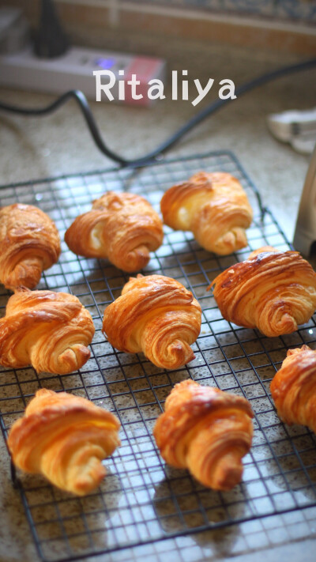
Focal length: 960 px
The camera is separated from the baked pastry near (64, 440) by 0.720 metres.
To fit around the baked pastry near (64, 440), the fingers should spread 0.075 metres.
